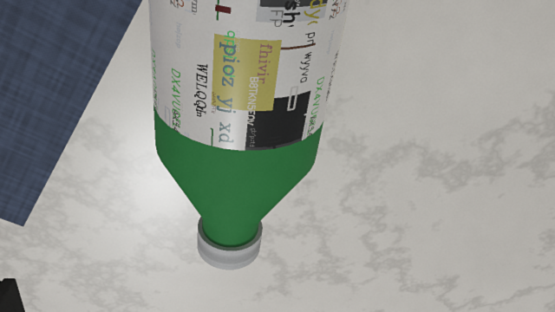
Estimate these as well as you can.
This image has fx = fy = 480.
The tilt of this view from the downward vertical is 38 deg.
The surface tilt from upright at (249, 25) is 87 deg.
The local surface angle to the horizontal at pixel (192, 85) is 30 deg.
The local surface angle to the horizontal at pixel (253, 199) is 28 deg.
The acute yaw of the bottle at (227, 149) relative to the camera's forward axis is 10 deg.
